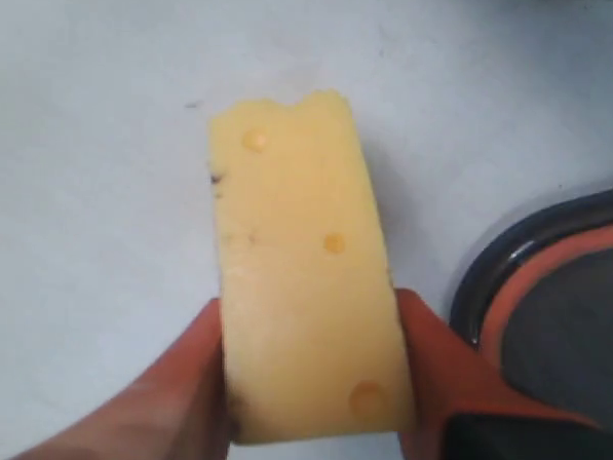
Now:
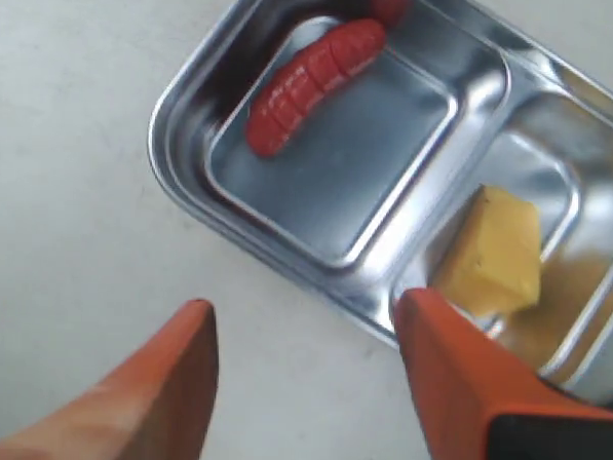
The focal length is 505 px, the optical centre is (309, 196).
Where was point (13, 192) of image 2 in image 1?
out of view
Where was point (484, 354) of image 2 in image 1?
on the gripper
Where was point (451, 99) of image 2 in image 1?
out of view
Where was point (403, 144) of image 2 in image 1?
out of view
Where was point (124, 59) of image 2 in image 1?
out of view
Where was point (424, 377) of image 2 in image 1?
on the gripper
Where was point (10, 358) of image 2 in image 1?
out of view
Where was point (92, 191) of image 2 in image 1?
out of view
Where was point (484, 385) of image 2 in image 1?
on the gripper
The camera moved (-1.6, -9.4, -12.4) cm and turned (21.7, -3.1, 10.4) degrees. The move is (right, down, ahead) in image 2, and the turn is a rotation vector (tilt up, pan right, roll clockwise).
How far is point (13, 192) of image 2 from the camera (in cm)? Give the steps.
Same point in image 1: out of view, so can't triangulate
Estimated depth ≈ 26.4 cm
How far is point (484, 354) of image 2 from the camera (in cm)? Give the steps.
Same point in image 1: it moves with the camera, so can't triangulate
Estimated depth ≈ 8.6 cm
